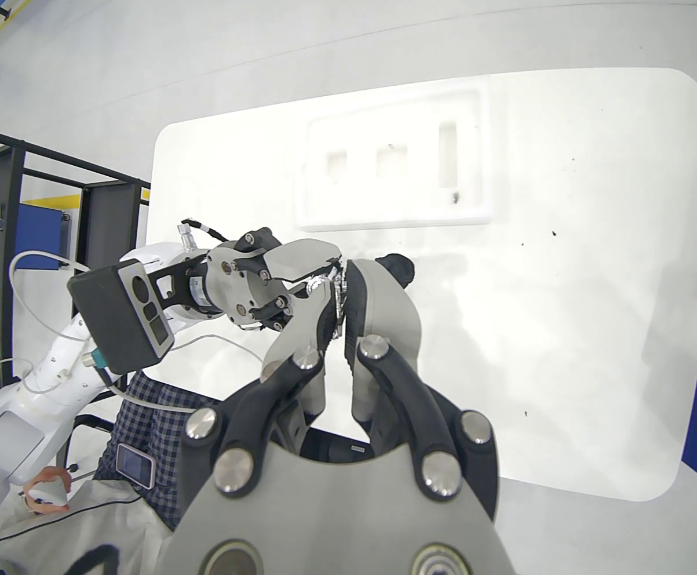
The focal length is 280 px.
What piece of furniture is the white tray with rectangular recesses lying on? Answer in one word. Table
distance the white foam tray at pixel (392, 218) and the point at (448, 4)
Report lengths in millimeters. A rough figure will do. Leave out the unit. 1185
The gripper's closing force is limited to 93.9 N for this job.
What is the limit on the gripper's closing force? 93.9 N
Estimate depth: the white foam tray at pixel (392, 218). Report lengths in millimeters. A rough figure will do. Leave out the unit. 419
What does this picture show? A robot's wrist camera looks down past its gripper at a white table, where a second robot arm's gripper meets it near a white tray with cutouts.
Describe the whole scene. Two robot grippers come together over a white table with rounded corners, and a white tray with rectangular recesses lies near the table's far edge. At the lower left, a person in dark checked clothing sits with a phone on their lap, beside a white robot arm. A black metal frame with something blue in it stands on the pale floor at the left.
